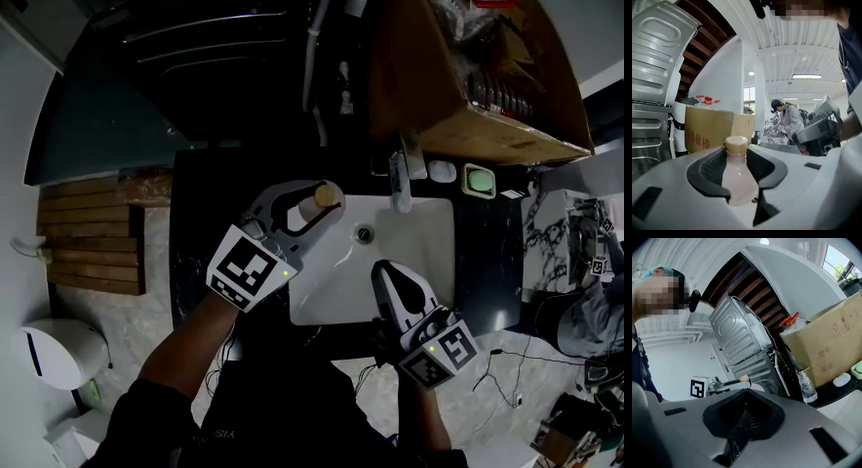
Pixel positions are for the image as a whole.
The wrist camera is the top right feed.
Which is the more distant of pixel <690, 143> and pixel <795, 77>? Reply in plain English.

Pixel <795, 77> sits farther back.

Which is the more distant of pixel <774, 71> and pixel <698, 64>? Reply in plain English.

Pixel <774, 71> sits farther back.

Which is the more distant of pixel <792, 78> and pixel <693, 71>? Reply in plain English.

Pixel <792, 78> sits farther back.

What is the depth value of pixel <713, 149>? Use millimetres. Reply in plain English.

About 81 mm from the camera.

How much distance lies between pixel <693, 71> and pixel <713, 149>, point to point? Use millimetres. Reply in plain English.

I'd say 1839 mm.

